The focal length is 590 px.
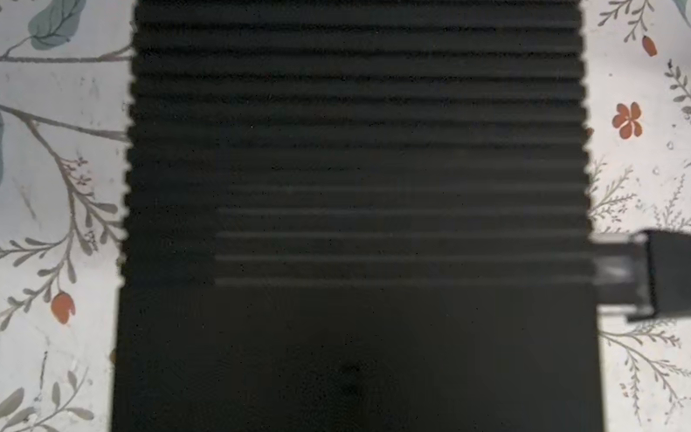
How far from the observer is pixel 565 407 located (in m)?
0.075

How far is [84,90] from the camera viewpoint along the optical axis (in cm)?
22.7

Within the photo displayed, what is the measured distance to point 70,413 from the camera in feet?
0.690

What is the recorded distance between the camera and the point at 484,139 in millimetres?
81

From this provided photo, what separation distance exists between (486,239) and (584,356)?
0.064 ft

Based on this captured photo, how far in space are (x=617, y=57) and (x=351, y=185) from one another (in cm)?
24.3

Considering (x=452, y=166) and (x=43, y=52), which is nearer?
(x=452, y=166)

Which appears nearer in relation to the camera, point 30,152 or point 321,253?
point 321,253

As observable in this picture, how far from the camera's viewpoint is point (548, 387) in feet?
0.249

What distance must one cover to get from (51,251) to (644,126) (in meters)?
0.259

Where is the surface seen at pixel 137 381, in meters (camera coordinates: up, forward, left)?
(-0.020, 0.075, 0.027)

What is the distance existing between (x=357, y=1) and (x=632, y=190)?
22.7 cm

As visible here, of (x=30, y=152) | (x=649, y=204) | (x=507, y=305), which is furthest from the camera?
(x=649, y=204)

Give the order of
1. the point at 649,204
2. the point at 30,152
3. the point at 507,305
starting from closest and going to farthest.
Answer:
the point at 507,305 → the point at 30,152 → the point at 649,204

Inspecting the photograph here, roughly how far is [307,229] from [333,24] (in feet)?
0.089

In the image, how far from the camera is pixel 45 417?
0.685ft

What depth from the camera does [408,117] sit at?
8.1cm

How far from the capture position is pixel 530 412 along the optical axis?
7.5 cm

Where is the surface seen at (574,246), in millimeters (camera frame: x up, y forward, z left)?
(-4, 79, -31)

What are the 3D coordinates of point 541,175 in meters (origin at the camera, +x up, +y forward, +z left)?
(0.005, 0.080, -0.027)

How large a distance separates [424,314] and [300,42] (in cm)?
3.9

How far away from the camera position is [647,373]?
10.19 inches
